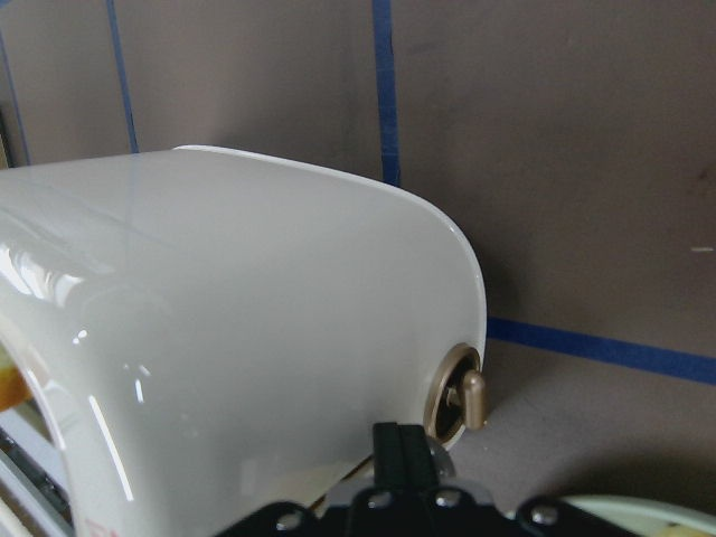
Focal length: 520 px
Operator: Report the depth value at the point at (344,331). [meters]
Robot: 0.152 m.
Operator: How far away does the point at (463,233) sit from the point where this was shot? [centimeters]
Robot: 22.6 cm.
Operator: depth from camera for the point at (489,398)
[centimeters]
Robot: 23.7 cm.
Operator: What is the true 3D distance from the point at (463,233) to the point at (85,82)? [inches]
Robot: 14.3 in.
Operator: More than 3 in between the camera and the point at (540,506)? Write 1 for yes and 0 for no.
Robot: 1
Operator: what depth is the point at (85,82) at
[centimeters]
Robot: 42.3 cm.
